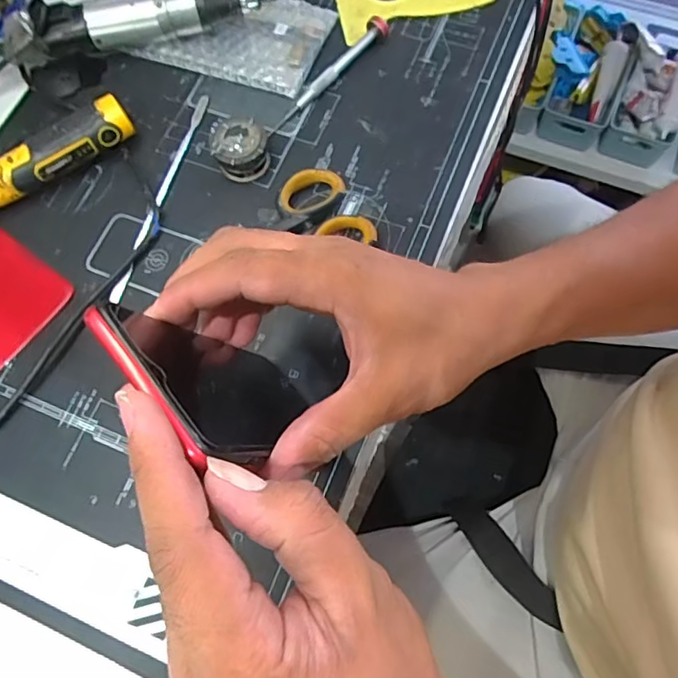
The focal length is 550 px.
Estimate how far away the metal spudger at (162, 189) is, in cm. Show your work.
Edges: (207, 96), (112, 304)
Physical span: about 15.8 cm
Apparent span = sqrt((207 - 112)^2 + (304 - 96)^2) = 229 px
Distance from the camera = focal length * physical span / apparent span = 550 * 15.8 / 229 = 37.9 cm
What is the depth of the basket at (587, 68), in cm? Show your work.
Edges: (605, 9), (560, 145)
Physical span: about 24.3 cm
Apparent span = sqrt((605 - 560)^2 + (145 - 9)^2) = 143 px
Distance from the camera = focal length * physical span / apparent span = 550 * 24.3 / 143 = 93.5 cm
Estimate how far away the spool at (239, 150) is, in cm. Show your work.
Edges: (239, 119), (239, 182)
Physical span: about 4.3 cm
Apparent span = 182 - 119 = 63 px
Distance from the camera = focal length * physical span / apparent span = 550 * 4.3 / 63 = 37.5 cm
